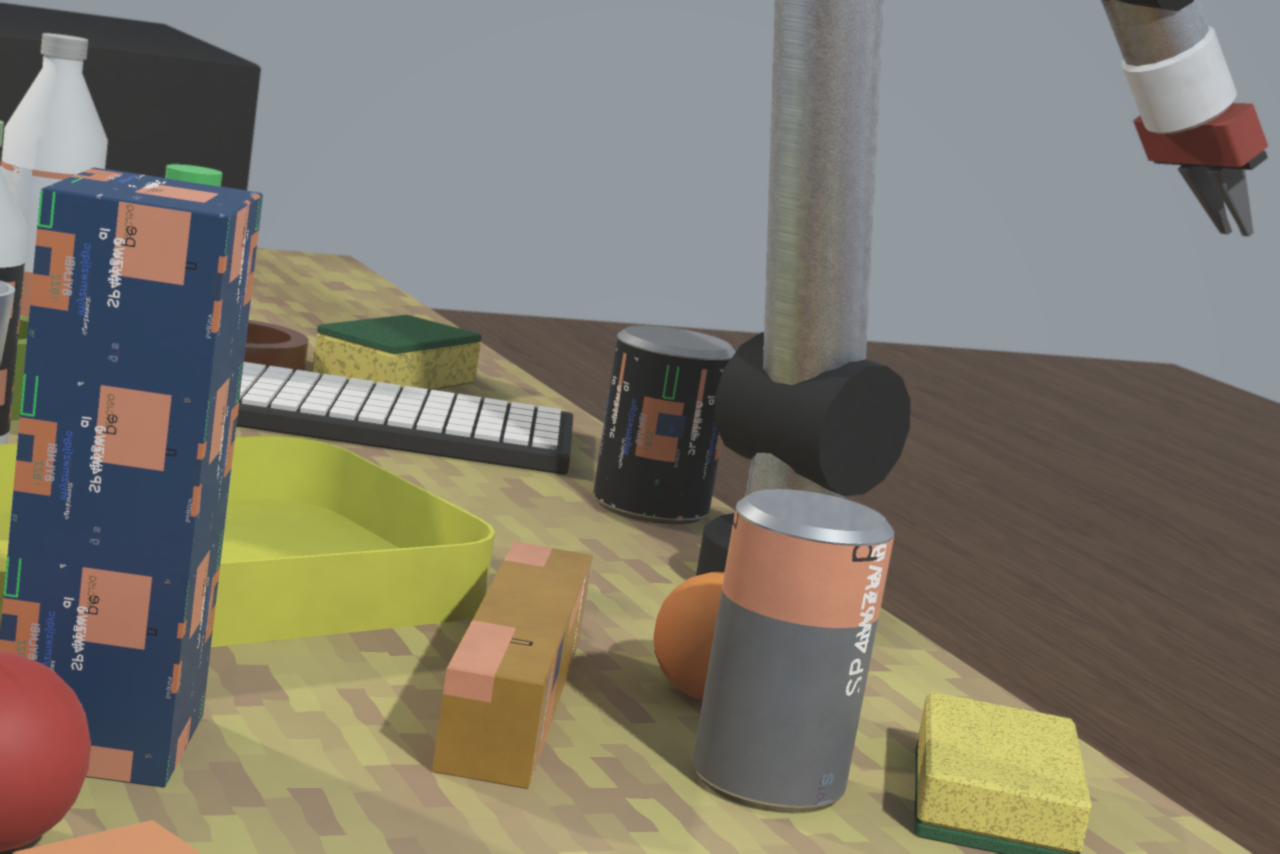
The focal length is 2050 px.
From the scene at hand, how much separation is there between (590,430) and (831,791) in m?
0.65

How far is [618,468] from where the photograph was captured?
1.25 metres

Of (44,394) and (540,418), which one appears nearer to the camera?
(44,394)

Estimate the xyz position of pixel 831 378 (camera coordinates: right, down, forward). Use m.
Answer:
(0.101, -0.025, 1.075)

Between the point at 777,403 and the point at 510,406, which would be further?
the point at 510,406

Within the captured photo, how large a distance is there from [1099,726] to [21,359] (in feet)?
7.63

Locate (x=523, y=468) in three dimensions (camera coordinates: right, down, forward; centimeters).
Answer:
(-7.6, 2.7, 132.9)

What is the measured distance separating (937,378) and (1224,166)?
4783mm

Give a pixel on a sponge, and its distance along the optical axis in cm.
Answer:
[398,352], 146.3 cm

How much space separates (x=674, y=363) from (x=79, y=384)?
0.54 metres

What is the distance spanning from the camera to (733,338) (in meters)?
6.20

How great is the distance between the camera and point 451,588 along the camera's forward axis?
3.299 feet

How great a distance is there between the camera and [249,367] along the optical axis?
1418 millimetres

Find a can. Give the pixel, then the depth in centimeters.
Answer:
(791, 649), 82.2 centimeters

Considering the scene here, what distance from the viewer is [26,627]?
0.76 metres

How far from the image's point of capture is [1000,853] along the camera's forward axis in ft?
2.74

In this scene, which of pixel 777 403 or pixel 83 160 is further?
pixel 83 160

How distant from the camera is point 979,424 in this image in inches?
216.00

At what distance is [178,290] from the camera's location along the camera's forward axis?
2.394 feet
